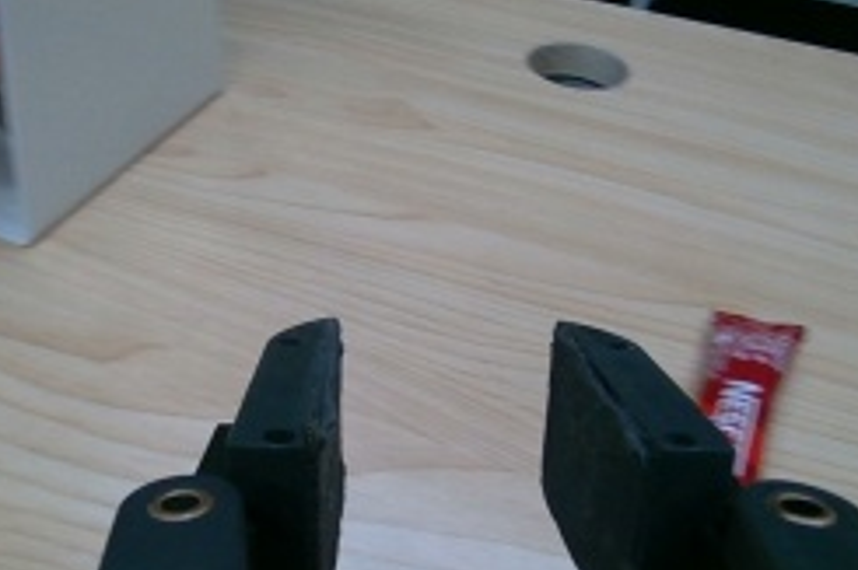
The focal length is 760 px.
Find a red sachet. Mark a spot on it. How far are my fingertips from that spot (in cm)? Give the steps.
Where the fingertips would meet: pixel (444, 404), depth ≈ 11.2 cm
Red sachet: pixel (754, 347), depth ≈ 23.5 cm
Forward = object depth - fingertip depth = 23.5 - 11.2 = 12.3 cm
Right of the fingertips ≈ 10.6 cm
Down from the fingertips ≈ -1.0 cm
Distance = √(forward² + right² + down²) = √(12.3² + 10.6² + (-1.0)²) = 16.3 cm
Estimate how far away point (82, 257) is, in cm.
25.5
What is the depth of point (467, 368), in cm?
22.8
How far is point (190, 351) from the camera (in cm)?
22.8
